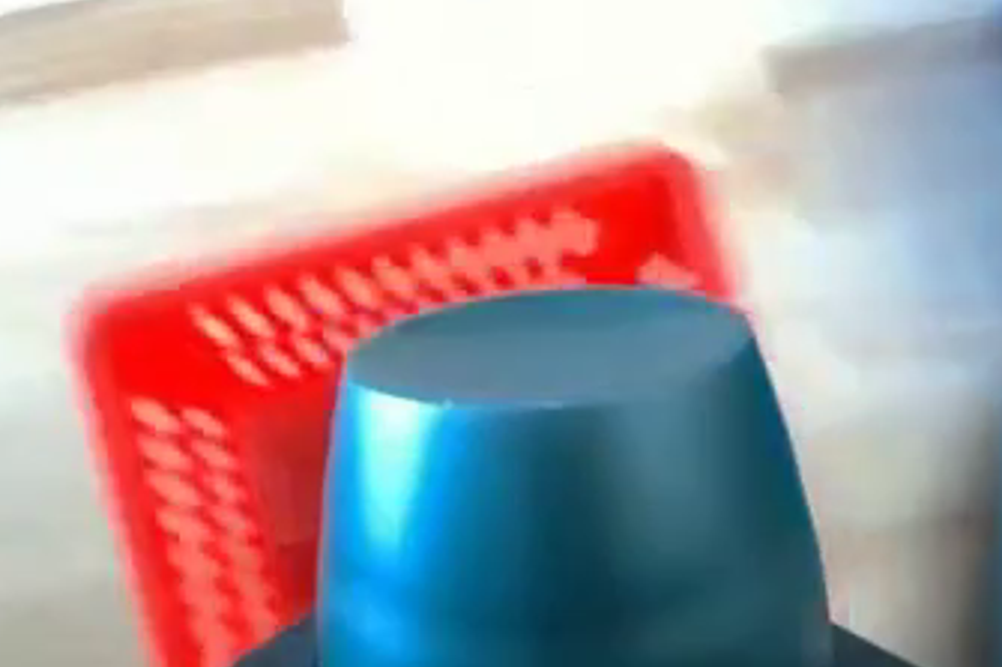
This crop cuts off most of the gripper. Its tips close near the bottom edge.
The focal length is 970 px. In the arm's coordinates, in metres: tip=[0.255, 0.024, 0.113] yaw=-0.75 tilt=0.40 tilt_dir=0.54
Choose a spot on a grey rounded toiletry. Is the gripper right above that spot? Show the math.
Grey rounded toiletry: pixel (575, 530)
Spot straight below the gripper: (564, 648)
Offset right in the image ≈ -0.008 m
Offset up in the image ≈ 0.014 m
Image right, in the arm's axes = (cos(yaw), sin(yaw)) = (cos(-0.75), sin(-0.75)) = (0.732, -0.682)
Image up, in the arm's axes = (-sin(yaw), cos(yaw)) = (0.682, 0.732)
Move = offset right × image right + offset up × image up = -0.008 × (0.732, -0.682) + 0.014 × (0.682, 0.732) = (0.004, 0.016) m
Goal = tip + move = (0.255, 0.024) + (0.004, 0.016) = (0.259, 0.040) m
Distance to move = √(0.004² + 0.016²) = 0.016 m
Lined up (within 0.02 m)? 0.016 < 0.02, so yes
